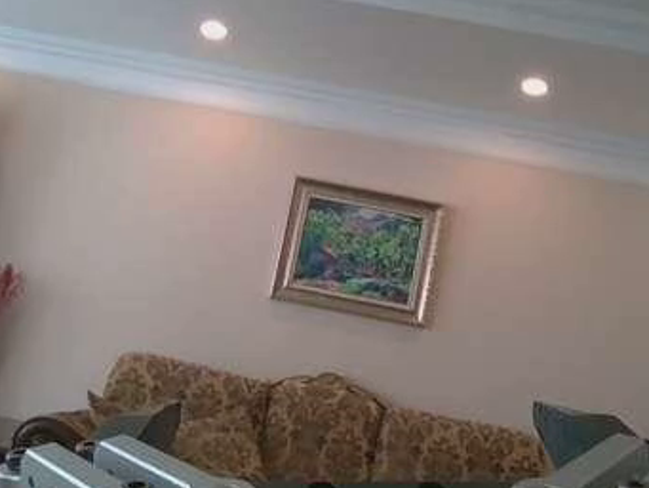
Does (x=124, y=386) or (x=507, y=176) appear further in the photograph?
(x=507, y=176)

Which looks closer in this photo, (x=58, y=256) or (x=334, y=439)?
(x=334, y=439)

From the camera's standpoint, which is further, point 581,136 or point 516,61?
point 581,136

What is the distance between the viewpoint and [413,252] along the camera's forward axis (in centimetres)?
380.6

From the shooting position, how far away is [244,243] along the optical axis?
383.5cm

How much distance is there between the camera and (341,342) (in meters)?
3.740

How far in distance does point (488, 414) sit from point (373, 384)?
1.902 feet

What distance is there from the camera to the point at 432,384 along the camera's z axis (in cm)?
369.8

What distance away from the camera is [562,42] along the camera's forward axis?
3025 mm

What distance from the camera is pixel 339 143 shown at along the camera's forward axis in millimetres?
3924

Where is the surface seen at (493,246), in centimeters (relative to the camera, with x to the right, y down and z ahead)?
(86.6, 1.5, 381.6)

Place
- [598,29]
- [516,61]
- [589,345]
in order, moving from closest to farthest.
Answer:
[598,29], [516,61], [589,345]

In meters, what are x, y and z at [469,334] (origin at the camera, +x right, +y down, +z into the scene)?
(0.725, 0.454, 3.739)

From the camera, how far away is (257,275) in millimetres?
3804

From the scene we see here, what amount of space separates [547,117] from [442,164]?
58.2cm

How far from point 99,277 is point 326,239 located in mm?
1175

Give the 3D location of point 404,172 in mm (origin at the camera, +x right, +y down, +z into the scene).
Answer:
(417, -372, 3892)

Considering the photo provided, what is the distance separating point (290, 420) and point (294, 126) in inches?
60.05

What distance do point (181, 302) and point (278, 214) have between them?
2.186 ft

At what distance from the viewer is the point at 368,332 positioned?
147.59 inches

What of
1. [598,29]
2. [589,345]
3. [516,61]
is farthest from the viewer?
[589,345]

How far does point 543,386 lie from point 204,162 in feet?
6.769

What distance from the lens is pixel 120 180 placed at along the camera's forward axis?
3901 mm
